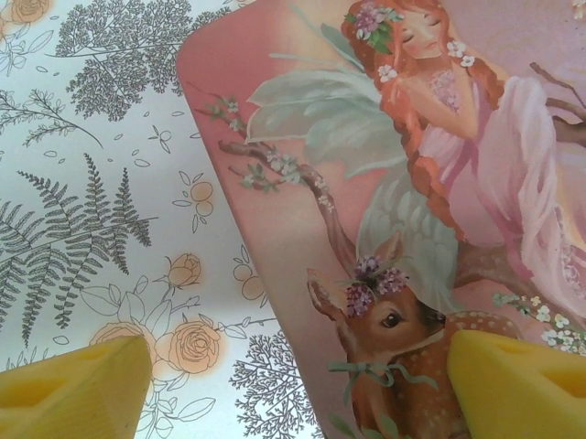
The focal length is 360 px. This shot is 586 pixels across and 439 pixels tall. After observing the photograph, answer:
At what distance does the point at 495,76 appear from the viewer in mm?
112

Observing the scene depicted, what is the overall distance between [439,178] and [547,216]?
3.2cm

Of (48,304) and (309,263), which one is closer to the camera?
(309,263)

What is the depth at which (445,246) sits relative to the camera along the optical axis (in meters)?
0.106

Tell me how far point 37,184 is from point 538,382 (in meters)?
0.252

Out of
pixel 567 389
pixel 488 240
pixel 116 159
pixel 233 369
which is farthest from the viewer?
pixel 116 159

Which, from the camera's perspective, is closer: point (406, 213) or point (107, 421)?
point (107, 421)

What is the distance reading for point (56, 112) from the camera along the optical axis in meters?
0.219

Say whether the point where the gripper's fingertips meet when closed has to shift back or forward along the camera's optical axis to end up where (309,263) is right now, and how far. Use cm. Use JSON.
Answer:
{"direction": "forward", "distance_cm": 1.7}

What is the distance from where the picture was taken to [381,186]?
112mm

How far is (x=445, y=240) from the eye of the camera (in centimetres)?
10.6

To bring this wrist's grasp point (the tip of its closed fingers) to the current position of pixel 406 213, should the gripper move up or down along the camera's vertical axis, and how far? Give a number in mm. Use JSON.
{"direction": "up", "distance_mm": 36}

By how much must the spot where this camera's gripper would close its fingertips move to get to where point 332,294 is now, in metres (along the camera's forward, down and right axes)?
(0.014, -0.012, 0.009)

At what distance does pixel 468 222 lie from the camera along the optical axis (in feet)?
0.349

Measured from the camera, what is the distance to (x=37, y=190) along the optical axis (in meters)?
0.210

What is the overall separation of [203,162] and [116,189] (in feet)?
0.175

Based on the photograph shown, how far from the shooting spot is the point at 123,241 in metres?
0.199

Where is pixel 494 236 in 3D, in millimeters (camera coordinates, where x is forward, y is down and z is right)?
(104, 5, 59)

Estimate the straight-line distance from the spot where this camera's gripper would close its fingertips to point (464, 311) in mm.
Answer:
47

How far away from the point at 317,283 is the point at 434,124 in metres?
0.062

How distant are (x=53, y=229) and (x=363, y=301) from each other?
190 millimetres

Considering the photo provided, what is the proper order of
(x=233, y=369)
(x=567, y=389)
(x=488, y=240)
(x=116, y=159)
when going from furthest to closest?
(x=116, y=159) > (x=233, y=369) > (x=488, y=240) > (x=567, y=389)

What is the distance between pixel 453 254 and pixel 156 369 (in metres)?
0.158

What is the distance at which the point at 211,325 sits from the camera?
18.5 centimetres

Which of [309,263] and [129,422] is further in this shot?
[309,263]

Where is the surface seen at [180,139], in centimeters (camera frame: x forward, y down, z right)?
(20.7, -4.7, -6.7)

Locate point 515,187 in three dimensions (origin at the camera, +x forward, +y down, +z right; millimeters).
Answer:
(106, -10, 66)
